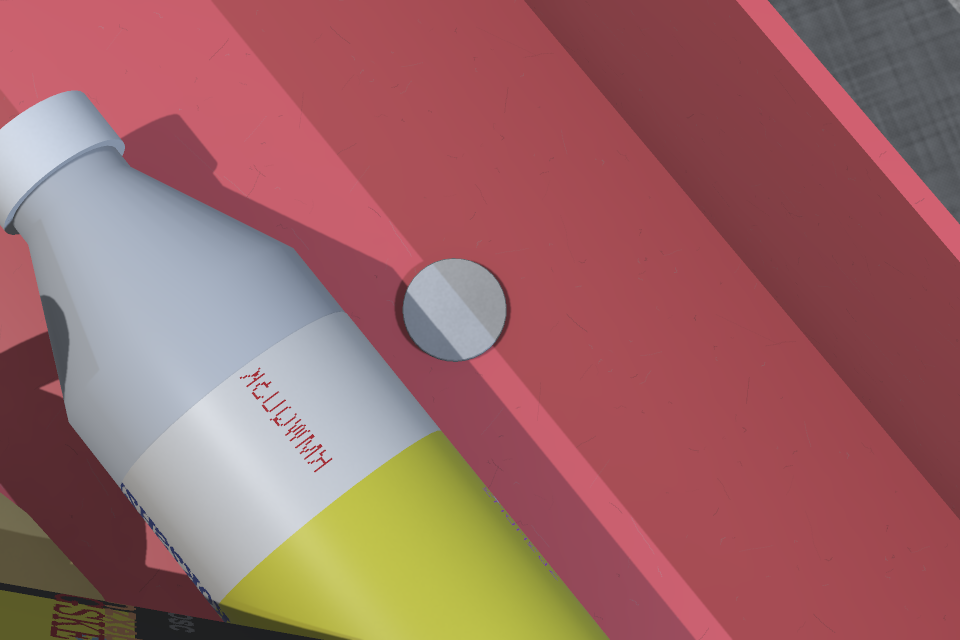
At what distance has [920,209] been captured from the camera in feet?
1.075

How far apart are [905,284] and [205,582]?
14.3 cm

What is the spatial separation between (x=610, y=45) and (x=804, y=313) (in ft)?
0.230

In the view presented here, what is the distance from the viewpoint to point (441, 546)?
382 millimetres

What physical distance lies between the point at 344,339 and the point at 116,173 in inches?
2.26

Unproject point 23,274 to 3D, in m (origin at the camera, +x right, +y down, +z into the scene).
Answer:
(-0.099, -0.010, 0.443)

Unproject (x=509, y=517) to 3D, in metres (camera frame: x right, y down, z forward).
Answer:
(0.006, 0.039, 0.402)

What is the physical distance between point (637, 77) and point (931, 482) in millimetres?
107

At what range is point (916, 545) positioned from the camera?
43.6 cm

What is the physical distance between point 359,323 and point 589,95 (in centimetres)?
7.1

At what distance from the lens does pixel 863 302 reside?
38.8cm

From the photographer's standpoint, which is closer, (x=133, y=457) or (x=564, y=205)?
(x=133, y=457)

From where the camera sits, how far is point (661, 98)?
41.2 centimetres

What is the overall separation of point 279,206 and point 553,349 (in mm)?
67

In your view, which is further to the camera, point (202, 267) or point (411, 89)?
point (411, 89)

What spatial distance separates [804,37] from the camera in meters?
0.456

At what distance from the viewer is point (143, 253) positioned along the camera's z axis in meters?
0.392

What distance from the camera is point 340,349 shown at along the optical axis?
39.4cm

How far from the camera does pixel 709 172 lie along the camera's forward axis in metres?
0.419

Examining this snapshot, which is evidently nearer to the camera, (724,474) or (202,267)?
(202,267)

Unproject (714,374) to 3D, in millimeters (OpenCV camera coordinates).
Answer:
(51, 12, 441)
